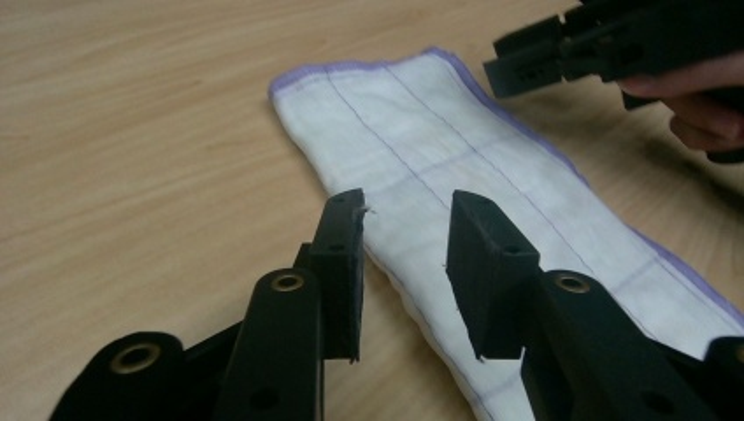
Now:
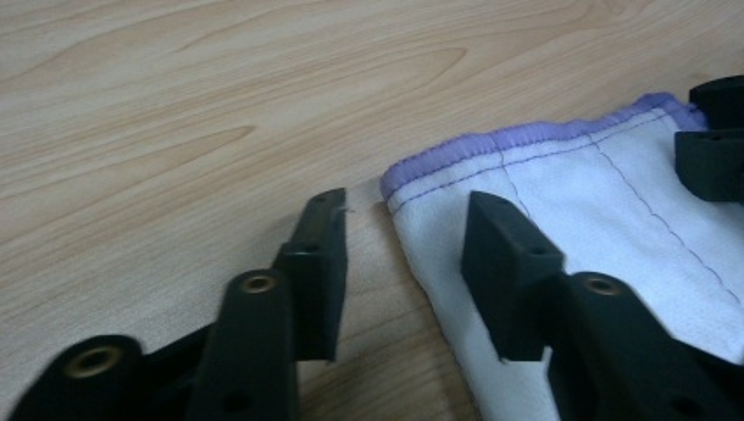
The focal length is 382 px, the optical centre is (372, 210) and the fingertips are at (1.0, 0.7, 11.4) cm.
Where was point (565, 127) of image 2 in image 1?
[374, 66]
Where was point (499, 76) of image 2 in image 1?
[344, 51]
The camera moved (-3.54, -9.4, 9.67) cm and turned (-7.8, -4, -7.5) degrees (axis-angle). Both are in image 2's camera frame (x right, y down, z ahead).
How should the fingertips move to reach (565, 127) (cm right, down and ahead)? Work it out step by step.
Match in image 1: (374, 66)
Lens distortion: small
Corrected for the turn = (374, 66) rotated by (7.8, 4, 7.5) degrees = (425, 6)
Disparity in x = 425 - 565 = -140 px
Pixels from centre = 425 - 372 = 53 px
Depth = (focal length × move right - pixels from centre × move ahead) / disparity = (382 × (-3.54) - 53 × 9.67) / (-140) = (-1352.28 - 512.51) / (-140) = -1864.79 / (-140) = 13.3 cm
Right of the camera = (x - centre x) × depth / focal length = (565 - 372) × 13.3 / 382 = 6.7 cm
Down from the camera = (y - centre y) × depth / focal length = (127 - 210) × 13.3 / 382 = -2.9 cm
Offset = (right, down, depth) - fingertips = (6.7, -2.9, 13.3) - (1.0, 0.7, 11.4) = (5.7, -3.6, 1.9) cm
Would the fingertips close on that exact spot? no
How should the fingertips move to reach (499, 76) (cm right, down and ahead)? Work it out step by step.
Match in image 1: (344, 51)
Lens distortion: small
Corrected for the turn = (344, 51) rotated by (7.8, 4, 7.5) degrees = (396, -15)
Disparity in x = 396 - 499 = -103 px
Pixels from centre = 396 - 372 = 24 px
Depth = (focal length × move right - pixels from centre × move ahead) / disparity = (382 × (-3.54) - 24 × 9.67) / (-103) = (-1352.28 - 232.08) / (-103) = -1584.36 / (-103) = 15.4 cm
Right of the camera = (x - centre x) × depth / focal length = (499 - 372) × 15.4 / 382 = 5.1 cm
Down from the camera = (y - centre y) × depth / focal length = (76 - 210) × 15.4 / 382 = -5.4 cm
Offset = (right, down, depth) - fingertips = (5.1, -5.4, 15.4) - (1.0, 0.7, 11.4) = (4.1, -6.1, 4.0) cm
Would the fingertips close on that exact spot? no
